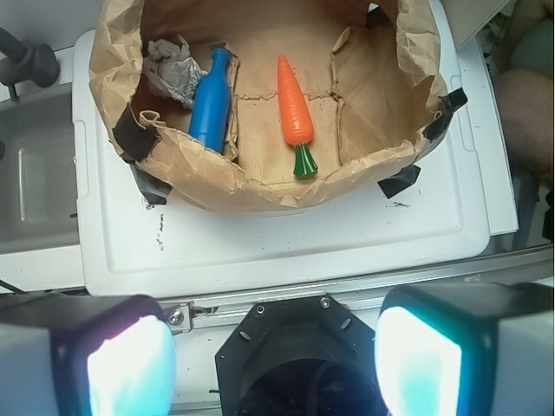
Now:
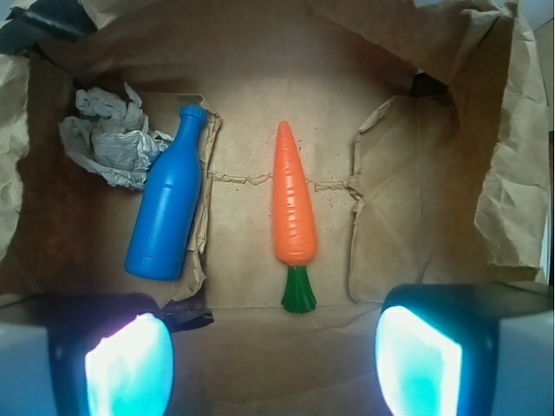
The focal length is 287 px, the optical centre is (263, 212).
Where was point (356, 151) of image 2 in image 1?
[333, 67]
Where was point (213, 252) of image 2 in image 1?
[242, 147]
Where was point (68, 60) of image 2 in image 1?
[143, 21]
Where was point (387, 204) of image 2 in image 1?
[361, 103]
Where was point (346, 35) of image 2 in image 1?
out of view
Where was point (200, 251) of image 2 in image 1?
[234, 141]
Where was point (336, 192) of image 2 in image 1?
[324, 99]
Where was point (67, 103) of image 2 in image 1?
[141, 51]
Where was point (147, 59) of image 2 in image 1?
[187, 25]
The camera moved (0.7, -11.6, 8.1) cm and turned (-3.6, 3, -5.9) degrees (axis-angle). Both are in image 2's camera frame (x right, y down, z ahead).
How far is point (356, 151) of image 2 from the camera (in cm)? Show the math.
Match in image 1: (333, 67)
Lens distortion: small
With the camera's turn undone = (333, 67) rotated by (3.6, -3, 5.9) degrees = (335, 53)
Disparity in y = 53 - 151 = -98 px
Pixels from centre = 53 - 212 = -159 px
Depth = (focal length · move down - pixels from centre · move ahead) / disparity = (287 · (-11.6) - (-159) · 8.1) / (-98) = (-3329.2 - (-1287.9)) / (-98) = -2041.3 / (-98) = 20.8 cm
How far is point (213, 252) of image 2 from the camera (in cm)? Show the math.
Match in image 1: (242, 147)
Lens distortion: small
With the camera's turn undone = (242, 147) rotated by (3.6, -3, 5.9) degrees = (234, 125)
Disparity in y = 125 - 252 = -127 px
Pixels from centre = 125 - 212 = -87 px
Depth = (focal length · move down - pixels from centre · move ahead) / disparity = (287 · (-11.6) - (-87) · 8.1) / (-127) = (-3329.2 - (-704.7)) / (-127) = -2624.5 / (-127) = 20.7 cm
